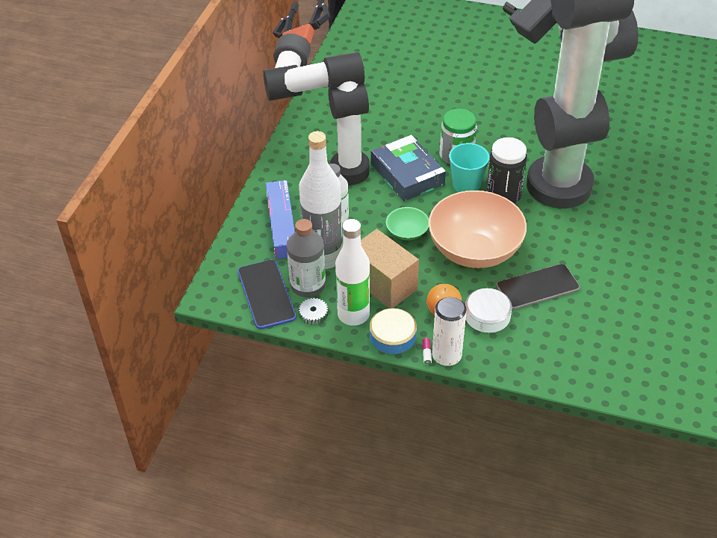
### Length of the straight line joining the spot at (x=407, y=332) and the box seen at (x=280, y=216)?
0.38 m

### Would the gear seen at (x=313, y=311) be more than 4 m from the camera in this shot? Write 1 for yes and 0 for no.
0

### How far away does the can seen at (x=488, y=310) sit from the point where this was shot?
1.86 m

### How far away does the phone seen at (x=538, y=286) sit from the point where this was shot?
1.94 m

### Need depth of the box seen at (x=280, y=216) from the camera.
2.03 m

### I'd like to know the distance between the gear seen at (x=313, y=311) and the can seen at (x=488, y=310).
0.32 m

